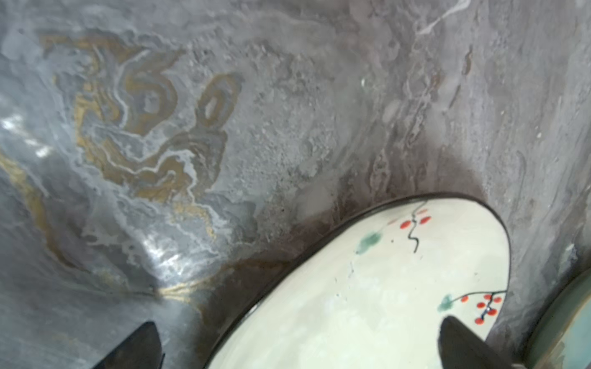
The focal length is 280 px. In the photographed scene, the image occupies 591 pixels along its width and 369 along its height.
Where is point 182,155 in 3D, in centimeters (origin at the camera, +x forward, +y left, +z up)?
(9.1, 3.7, 0.9)

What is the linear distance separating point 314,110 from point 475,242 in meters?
0.118

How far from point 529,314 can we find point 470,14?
11.10 inches

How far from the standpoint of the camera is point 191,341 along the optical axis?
4.70 inches

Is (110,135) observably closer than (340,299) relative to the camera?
Yes

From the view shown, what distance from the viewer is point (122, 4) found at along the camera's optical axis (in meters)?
0.071

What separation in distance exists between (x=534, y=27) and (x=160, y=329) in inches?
8.42

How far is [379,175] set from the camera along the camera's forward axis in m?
0.129

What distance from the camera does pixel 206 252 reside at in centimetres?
10.8

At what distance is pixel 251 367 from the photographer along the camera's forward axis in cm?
12.6

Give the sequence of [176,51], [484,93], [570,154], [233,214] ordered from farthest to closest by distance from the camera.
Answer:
[570,154] > [484,93] > [233,214] > [176,51]

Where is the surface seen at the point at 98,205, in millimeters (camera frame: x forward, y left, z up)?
(87, 60, -6)

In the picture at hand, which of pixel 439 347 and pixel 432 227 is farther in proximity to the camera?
pixel 432 227

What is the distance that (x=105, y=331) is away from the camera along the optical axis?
0.339 feet

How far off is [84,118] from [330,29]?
0.262ft

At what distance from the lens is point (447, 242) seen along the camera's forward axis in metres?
0.150

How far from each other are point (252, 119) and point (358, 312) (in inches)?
4.57

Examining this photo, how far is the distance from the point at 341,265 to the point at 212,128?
78mm

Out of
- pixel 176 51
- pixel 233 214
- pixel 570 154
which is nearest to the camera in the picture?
pixel 176 51

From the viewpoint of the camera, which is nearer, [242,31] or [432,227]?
[242,31]

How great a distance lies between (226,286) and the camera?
11.7 centimetres

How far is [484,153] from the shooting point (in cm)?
15.5

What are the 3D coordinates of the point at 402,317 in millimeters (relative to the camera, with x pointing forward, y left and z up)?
(173, -65, -75)
